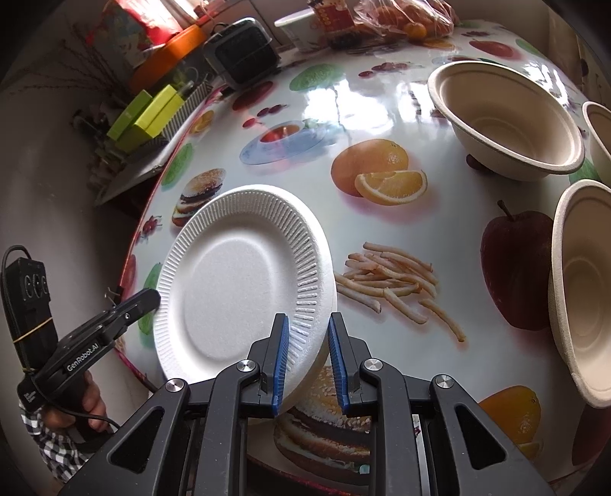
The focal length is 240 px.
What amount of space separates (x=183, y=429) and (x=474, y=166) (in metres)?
0.227

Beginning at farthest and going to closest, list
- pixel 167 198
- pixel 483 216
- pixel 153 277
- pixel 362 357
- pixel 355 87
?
pixel 167 198, pixel 153 277, pixel 355 87, pixel 483 216, pixel 362 357

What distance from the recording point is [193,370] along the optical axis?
0.153 metres

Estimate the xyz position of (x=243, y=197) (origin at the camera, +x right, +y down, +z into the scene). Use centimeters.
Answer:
(-4.9, -5.0, 17.8)

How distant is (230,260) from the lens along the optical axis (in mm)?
178

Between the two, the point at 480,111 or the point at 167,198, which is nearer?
the point at 480,111

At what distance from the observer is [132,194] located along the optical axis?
83.2 cm

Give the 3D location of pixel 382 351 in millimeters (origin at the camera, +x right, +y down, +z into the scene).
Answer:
(45, 54, 126)

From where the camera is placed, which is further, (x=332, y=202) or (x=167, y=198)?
(x=167, y=198)

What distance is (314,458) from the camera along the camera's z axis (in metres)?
0.113

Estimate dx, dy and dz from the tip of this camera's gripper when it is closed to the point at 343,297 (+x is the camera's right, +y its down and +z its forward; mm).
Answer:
(24, -13, 19)

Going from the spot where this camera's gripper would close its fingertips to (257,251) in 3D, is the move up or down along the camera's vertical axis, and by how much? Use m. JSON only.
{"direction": "up", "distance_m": 0.042}

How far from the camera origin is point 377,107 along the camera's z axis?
0.645 feet

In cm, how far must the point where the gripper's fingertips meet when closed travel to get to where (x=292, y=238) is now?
5.4

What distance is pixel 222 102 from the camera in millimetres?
377

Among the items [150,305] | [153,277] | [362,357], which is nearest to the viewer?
[362,357]

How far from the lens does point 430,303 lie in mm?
124

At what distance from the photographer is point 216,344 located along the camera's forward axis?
15.7 cm

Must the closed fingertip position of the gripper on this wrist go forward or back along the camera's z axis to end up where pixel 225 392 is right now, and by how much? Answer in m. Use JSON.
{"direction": "back", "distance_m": 0.065}

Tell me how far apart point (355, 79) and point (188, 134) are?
332 mm

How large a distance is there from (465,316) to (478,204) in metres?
0.078

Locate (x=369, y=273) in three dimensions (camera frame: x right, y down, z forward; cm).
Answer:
(4.1, 0.9, 14.6)

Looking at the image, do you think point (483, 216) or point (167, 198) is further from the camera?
point (167, 198)

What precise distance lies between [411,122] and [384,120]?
2.7 centimetres

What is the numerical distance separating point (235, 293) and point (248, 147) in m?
0.188

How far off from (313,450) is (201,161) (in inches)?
14.30

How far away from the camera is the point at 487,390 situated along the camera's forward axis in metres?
0.088
